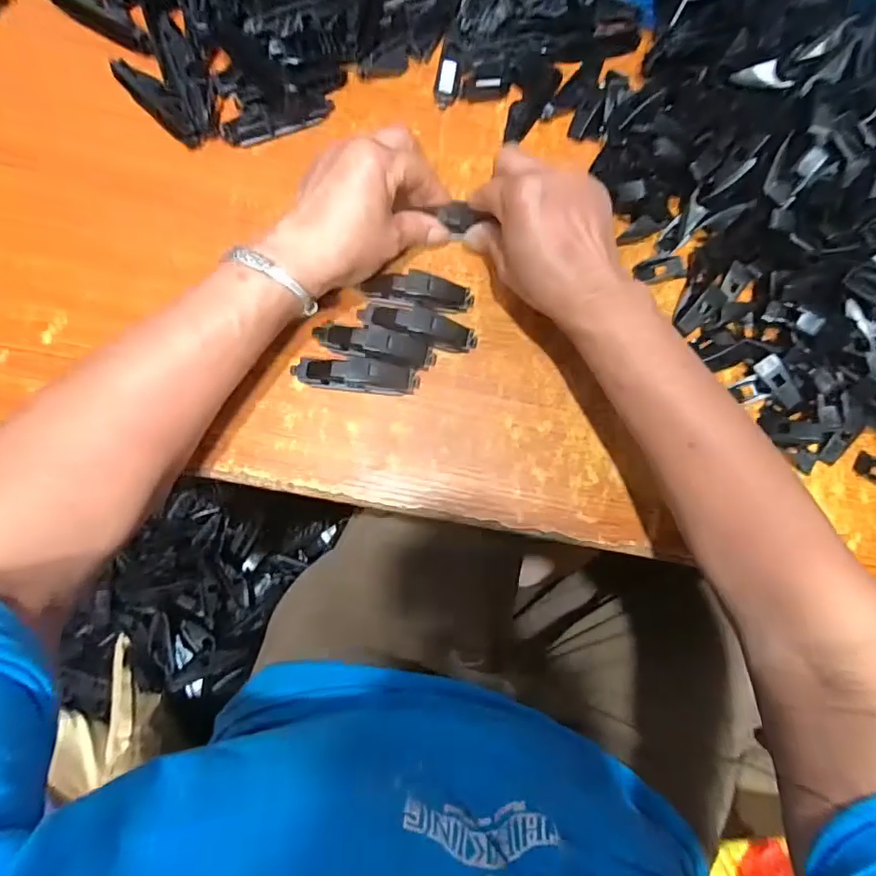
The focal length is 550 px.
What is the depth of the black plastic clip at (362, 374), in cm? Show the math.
Edges: (291, 369), (418, 381)
Actual size: about 8.4 cm
Apparent size = sqrt((418 - 291)^2 + (381 - 369)^2) = 128 px
Depth = focal length * actual size / apparent size = 550 * 8.4 / 128 = 36.1 cm
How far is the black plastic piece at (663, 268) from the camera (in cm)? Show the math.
Edges: (634, 275), (685, 264)
Actual size: about 4.0 cm
Apparent size = sqrt((685 - 634)^2 + (275 - 264)^2) = 52 px
Depth = focal length * actual size / apparent size = 550 * 4.0 / 52 = 42.3 cm
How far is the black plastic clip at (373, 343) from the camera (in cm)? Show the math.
Edges: (312, 331), (433, 357)
Actual size: about 8.3 cm
Apparent size = sqrt((433 - 312)^2 + (357 - 331)^2) = 124 px
Depth = focal length * actual size / apparent size = 550 * 8.3 / 124 = 36.8 cm
